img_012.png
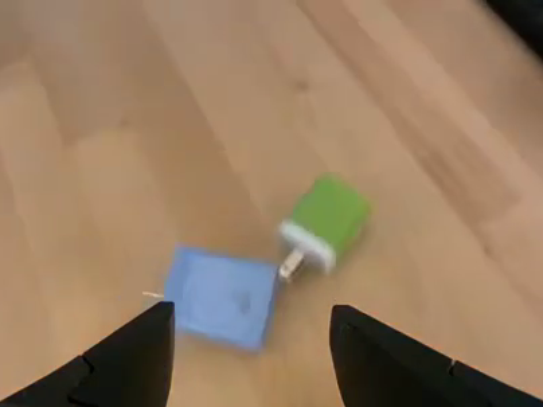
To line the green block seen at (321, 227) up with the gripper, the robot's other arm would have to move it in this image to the left.
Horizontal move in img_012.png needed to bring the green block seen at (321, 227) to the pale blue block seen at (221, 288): left.
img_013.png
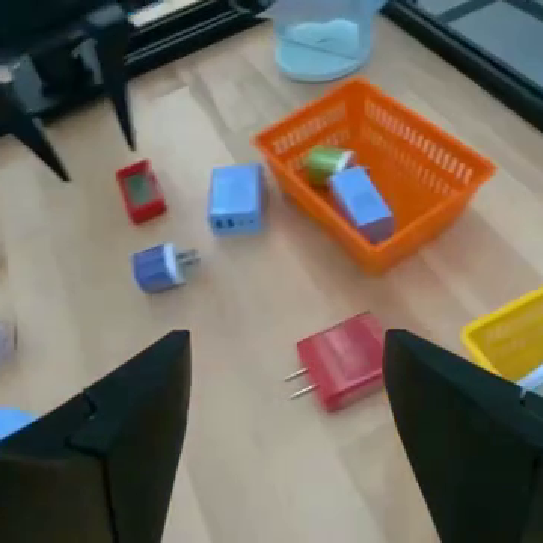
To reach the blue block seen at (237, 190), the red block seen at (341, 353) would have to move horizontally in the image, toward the left.
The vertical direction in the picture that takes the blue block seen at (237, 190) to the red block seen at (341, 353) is down.
